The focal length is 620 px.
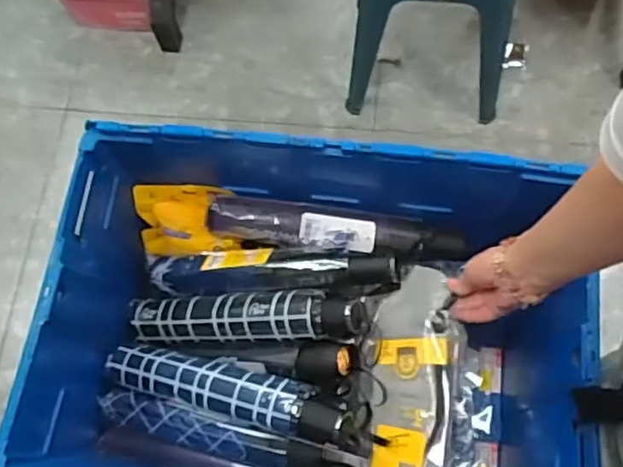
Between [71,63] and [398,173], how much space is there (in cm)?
109.4

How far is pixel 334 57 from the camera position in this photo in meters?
1.591

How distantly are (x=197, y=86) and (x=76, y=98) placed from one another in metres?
0.294

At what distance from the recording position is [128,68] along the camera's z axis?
155.0 centimetres

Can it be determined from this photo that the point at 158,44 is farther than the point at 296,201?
Yes

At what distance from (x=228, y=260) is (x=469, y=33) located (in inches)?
43.62

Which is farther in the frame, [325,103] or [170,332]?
[325,103]

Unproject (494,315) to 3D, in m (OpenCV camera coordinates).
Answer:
(0.194, 0.087, 0.655)

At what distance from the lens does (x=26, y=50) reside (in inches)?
62.10

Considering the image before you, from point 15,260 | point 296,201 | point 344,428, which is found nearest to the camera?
point 344,428

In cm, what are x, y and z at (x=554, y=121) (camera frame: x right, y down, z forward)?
(59.9, -27.7, 152.2)

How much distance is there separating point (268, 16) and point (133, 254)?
0.987m

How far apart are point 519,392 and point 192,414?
0.442 meters

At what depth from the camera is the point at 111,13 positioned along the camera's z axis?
5.001 ft

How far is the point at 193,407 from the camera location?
0.730 meters

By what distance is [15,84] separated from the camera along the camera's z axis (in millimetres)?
1556

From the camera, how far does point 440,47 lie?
5.244 feet

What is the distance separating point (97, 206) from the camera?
0.763 metres

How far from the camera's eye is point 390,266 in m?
0.729

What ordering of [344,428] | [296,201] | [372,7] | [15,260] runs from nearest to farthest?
[344,428]
[296,201]
[372,7]
[15,260]

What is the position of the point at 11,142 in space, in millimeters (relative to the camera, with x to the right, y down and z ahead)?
(-732, -222, 1539)

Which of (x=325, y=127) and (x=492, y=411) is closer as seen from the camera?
(x=492, y=411)

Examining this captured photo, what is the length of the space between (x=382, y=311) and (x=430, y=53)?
106.1 centimetres
